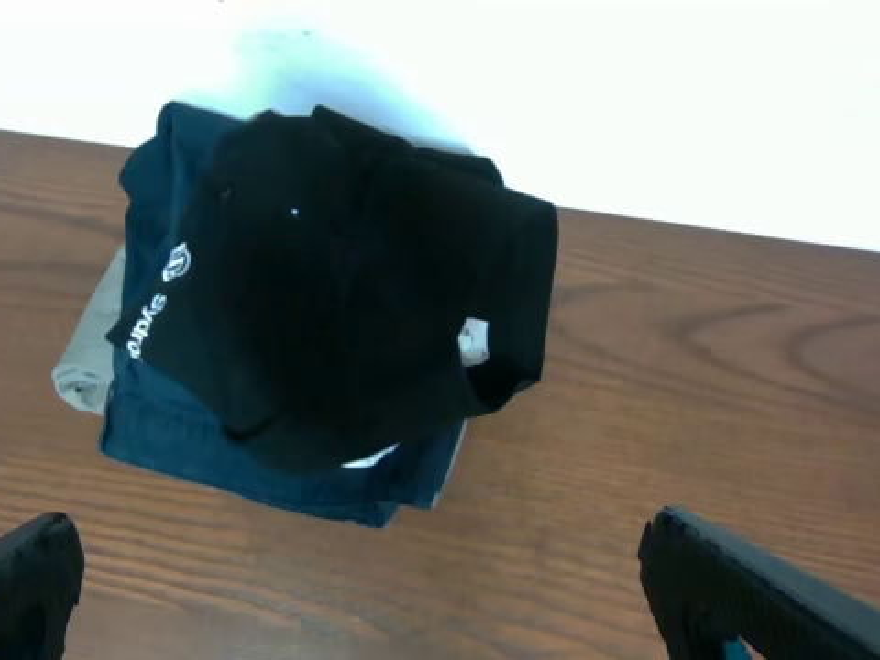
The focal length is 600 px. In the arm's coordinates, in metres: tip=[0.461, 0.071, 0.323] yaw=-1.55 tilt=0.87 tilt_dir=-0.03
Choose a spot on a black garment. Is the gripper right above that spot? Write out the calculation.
Black garment: pixel (362, 241)
Going straight down, the gripper lands at: (328, 578)
Offset right in the picture ≈ 0.012 m
Offset up in the picture ≈ 0.181 m
Picture right, in the arm's axes = (cos(yaw), sin(yaw)) = (cos(-1.55), sin(-1.55)) = (0.021, -1.000)
Picture up, in the arm's axes = (-sin(yaw), cos(yaw)) = (1.000, 0.021)
Move = offset right × picture right + offset up × picture up = 0.012 × (0.021, -1.000) + 0.181 × (1.000, 0.021) = (0.181, -0.008) m
Target = tip + move = (0.461, 0.071) + (0.181, -0.008) = (0.642, 0.063) m
Length of the move = √(0.181² + (-0.008)²) = 0.181 m
Lined up (within 0.02 m)? 0.181 ≥ 0.02, so no
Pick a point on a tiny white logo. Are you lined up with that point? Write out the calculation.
Tiny white logo: pixel (178, 259)
Going straight down, the gripper lands at: (328, 578)
Offset right in the picture ≈ -0.092 m
Offset up in the picture ≈ 0.164 m
Picture right, in the arm's axes = (cos(yaw), sin(yaw)) = (cos(-1.55), sin(-1.55)) = (0.021, -1.000)
Picture up, in the arm's axes = (-sin(yaw), cos(yaw)) = (1.000, 0.021)
Move = offset right × picture right + offset up × picture up = -0.092 × (0.021, -1.000) + 0.164 × (1.000, 0.021) = (0.162, 0.095) m
Target = tip + move = (0.461, 0.071) + (0.162, 0.095) = (0.623, 0.166) m
Length of the move = √(0.162² + 0.095²) = 0.188 m
Lined up (within 0.02 m)? 0.188 ≥ 0.02, so no
